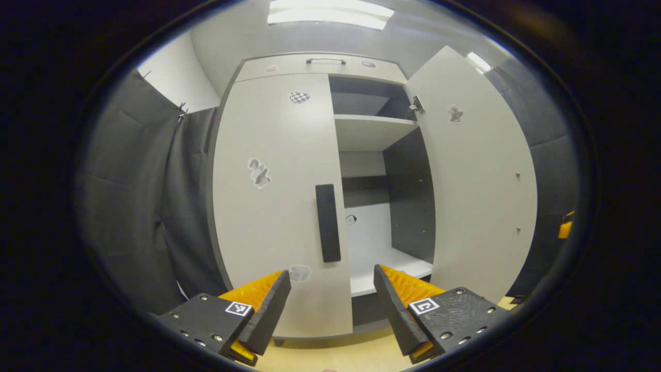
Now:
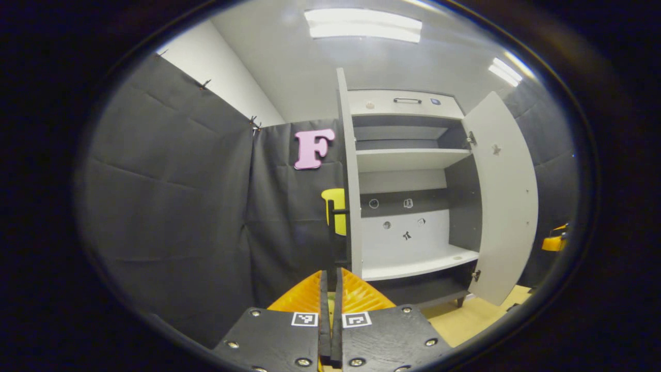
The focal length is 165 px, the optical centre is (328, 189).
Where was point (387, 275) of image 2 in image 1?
hidden
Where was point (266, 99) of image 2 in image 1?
[208, 88]
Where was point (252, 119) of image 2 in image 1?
[180, 106]
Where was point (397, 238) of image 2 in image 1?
hidden
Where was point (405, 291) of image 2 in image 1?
hidden
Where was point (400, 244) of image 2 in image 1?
hidden
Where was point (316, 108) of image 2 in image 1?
hidden
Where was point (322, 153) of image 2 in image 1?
hidden
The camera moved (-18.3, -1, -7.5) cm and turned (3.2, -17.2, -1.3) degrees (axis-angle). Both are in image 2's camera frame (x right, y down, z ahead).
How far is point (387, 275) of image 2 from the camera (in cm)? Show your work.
In image 1: hidden, so can't triangulate
Estimated depth ≈ 45.2 cm
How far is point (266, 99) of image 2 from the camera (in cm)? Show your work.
In image 1: (208, 88)
Lens distortion: too large to triangulate
Estimated depth ≈ 192.4 cm
